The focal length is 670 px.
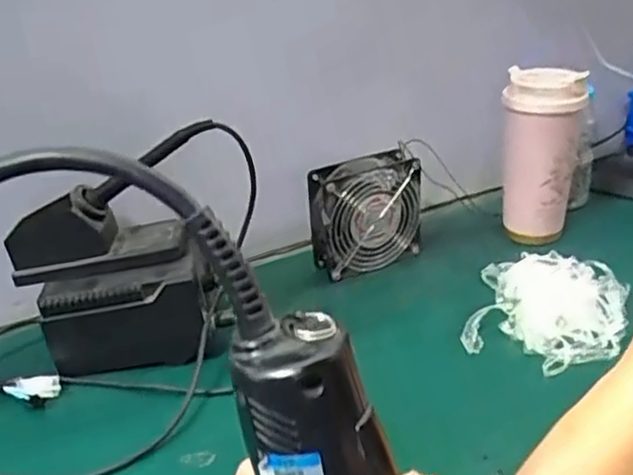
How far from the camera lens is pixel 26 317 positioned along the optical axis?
2.268ft

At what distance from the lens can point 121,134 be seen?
1.981 feet

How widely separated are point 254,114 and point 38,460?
0.369 metres

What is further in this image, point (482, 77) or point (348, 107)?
point (482, 77)

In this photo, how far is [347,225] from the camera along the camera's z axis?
704 mm

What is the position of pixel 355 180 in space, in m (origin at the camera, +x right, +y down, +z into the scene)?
(0.041, -0.060, 0.701)

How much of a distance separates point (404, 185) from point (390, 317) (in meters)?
0.146

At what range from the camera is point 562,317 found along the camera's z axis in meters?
0.620

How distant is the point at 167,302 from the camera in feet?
1.953

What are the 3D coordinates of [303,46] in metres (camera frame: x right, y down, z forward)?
(-0.013, -0.187, 0.654)

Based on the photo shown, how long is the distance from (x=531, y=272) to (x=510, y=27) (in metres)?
0.341

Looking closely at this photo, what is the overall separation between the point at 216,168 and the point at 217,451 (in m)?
0.258

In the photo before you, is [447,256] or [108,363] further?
[447,256]

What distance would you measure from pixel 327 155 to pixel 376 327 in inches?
8.94

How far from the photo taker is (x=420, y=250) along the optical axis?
2.532 feet

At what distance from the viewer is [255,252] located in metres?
0.807

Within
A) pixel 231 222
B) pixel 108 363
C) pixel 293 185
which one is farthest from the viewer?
pixel 293 185

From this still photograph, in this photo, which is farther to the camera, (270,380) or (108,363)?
(108,363)

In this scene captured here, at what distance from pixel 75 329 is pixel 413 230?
0.371 meters

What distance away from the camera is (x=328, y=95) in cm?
73.0

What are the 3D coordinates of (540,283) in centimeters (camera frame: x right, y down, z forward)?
(21.5, 4.4, 64.2)

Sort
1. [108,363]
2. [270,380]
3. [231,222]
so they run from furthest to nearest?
[231,222] > [108,363] > [270,380]

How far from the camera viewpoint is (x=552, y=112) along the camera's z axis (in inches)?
27.20
